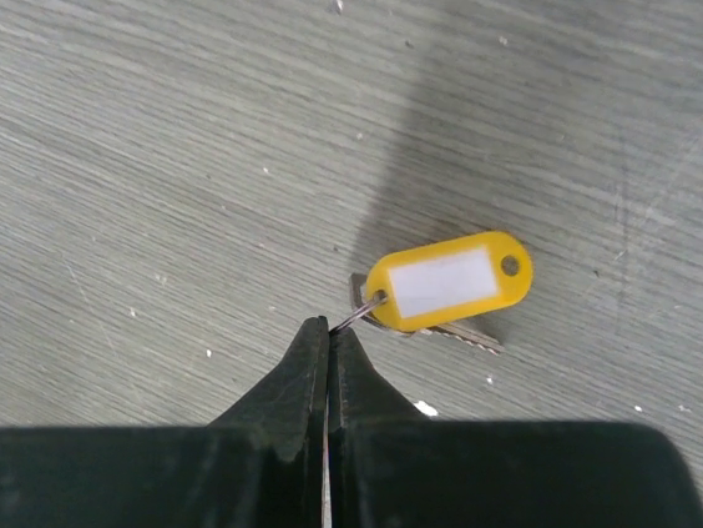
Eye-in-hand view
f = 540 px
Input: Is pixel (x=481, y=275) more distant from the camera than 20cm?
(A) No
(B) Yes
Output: (A)
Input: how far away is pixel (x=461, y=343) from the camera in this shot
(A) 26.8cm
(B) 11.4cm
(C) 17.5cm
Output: (C)
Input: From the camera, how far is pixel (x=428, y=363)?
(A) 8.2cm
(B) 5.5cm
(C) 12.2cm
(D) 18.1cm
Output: (D)
